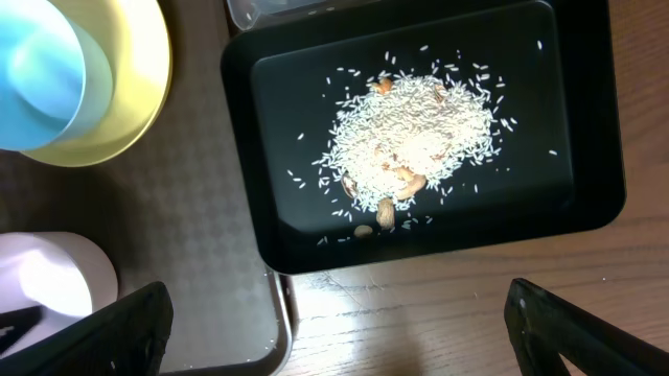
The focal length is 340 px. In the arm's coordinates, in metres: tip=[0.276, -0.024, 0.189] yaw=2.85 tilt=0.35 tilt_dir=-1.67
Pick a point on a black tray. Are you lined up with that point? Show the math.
Black tray: pixel (556, 196)
Spot straight below the gripper: (349, 207)
Gap right in the picture ≈ 0.171 m
Gap up in the picture ≈ 0.012 m
Picture right, in the arm's axes = (cos(yaw), sin(yaw)) = (cos(2.85), sin(2.85)) = (-0.958, 0.287)
Picture up, in the arm's axes = (-sin(yaw), cos(yaw)) = (-0.287, -0.958)
Move = gap right × picture right + gap up × picture up = 0.171 × (-0.958, 0.287) + 0.012 × (-0.287, -0.958) = (-0.167, 0.038) m
Goal = tip + move = (0.276, -0.024) + (-0.167, 0.038) = (0.109, 0.014) m
Distance to move = √((-0.167)² + 0.038²) = 0.171 m
Lined up (within 0.02 m)? 0.171 ≥ 0.02, so no
